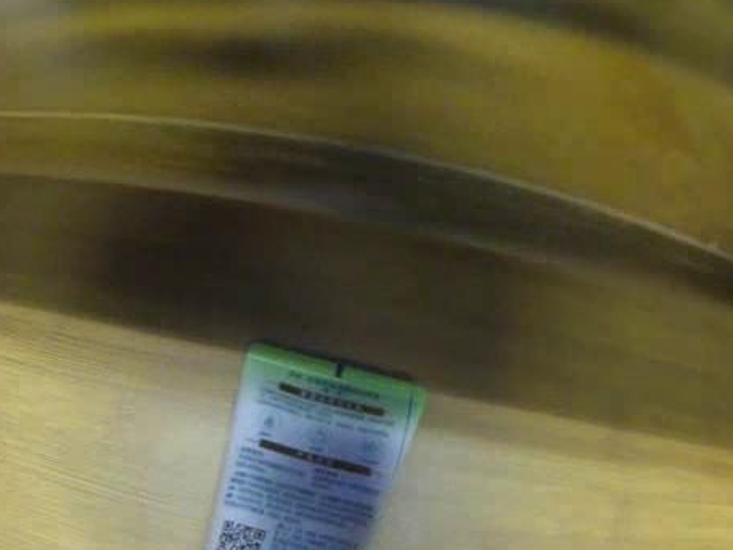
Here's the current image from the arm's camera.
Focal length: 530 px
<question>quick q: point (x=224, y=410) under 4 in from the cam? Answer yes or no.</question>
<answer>No</answer>
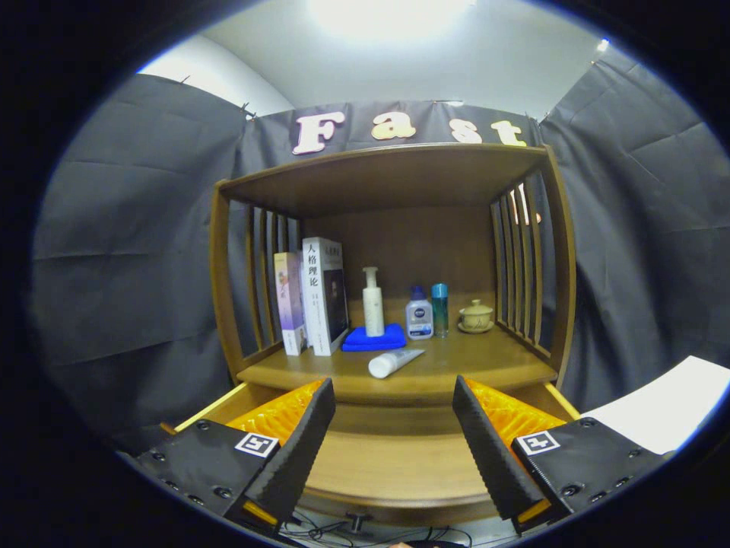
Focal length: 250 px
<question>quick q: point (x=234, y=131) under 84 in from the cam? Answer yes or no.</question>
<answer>Yes</answer>
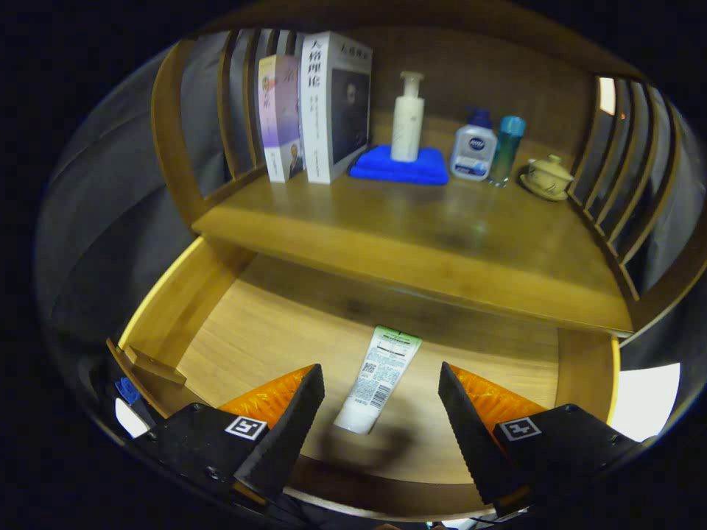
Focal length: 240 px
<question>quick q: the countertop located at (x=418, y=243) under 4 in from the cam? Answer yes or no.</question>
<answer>No</answer>
